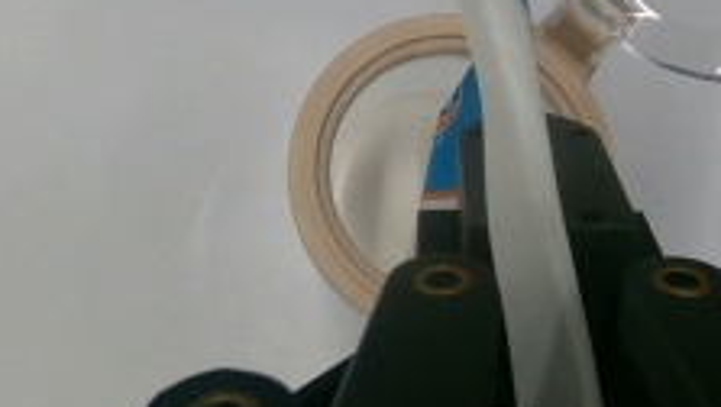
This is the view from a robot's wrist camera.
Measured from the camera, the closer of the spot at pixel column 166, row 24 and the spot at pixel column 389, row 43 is the spot at pixel column 389, row 43.
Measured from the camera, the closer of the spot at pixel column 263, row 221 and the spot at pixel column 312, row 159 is the spot at pixel column 312, row 159.
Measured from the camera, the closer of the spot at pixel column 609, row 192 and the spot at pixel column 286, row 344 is the spot at pixel column 609, row 192.
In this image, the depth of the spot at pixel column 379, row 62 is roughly 6.7 inches.
